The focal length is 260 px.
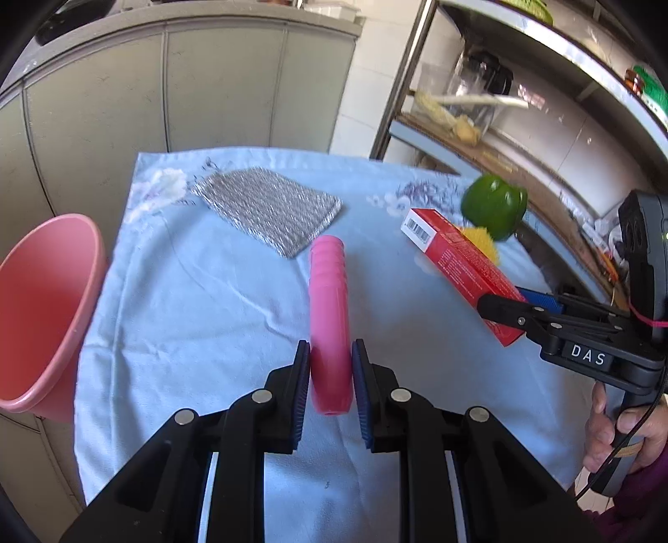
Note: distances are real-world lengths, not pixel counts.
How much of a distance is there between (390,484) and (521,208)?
34.3 cm

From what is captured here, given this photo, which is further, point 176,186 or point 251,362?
point 176,186

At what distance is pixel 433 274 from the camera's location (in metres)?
0.238

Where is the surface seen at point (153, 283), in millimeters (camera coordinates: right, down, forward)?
(-137, 1, 163)

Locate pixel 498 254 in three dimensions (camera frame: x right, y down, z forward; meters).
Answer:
(0.224, -0.038, 0.291)

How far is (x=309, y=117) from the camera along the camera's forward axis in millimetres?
908

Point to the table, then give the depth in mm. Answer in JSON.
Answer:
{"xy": [201, 301], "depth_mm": 168}

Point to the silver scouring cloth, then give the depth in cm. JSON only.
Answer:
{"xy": [266, 210], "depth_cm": 22.7}

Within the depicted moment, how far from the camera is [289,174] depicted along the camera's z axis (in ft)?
0.906

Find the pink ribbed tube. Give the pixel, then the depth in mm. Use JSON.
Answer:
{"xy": [329, 317], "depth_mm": 133}

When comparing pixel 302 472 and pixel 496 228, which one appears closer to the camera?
pixel 302 472

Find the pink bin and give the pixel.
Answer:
(46, 313)

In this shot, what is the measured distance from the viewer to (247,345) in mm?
158

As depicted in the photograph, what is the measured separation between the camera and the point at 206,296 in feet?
0.563

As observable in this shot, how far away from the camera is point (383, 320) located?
0.634 feet

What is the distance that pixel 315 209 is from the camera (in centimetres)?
23.7

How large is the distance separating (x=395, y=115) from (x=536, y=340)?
58.1 cm

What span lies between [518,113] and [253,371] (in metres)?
0.983

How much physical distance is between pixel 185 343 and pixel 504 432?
0.571ft

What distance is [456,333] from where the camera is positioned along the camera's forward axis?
19.9 cm

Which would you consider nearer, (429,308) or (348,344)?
(348,344)
